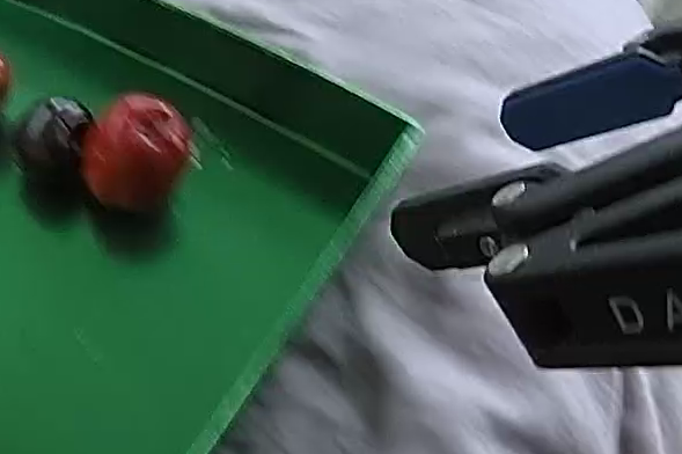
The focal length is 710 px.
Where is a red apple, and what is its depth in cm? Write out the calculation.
Position in the image: (140, 144)
Opposite edges: (104, 204), (166, 102)
Span in the image = √((166 − 104)² + (204 − 102)²) = 119 px
Real span ≈ 3.7 cm
Depth = focal length × real span ÷ span in the image = 710 × 3.7 ÷ 119 = 22.1 cm
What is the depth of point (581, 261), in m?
0.09
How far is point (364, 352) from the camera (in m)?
0.21
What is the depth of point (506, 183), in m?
0.13
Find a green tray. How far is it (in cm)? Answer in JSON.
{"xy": [82, 348], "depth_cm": 20.3}
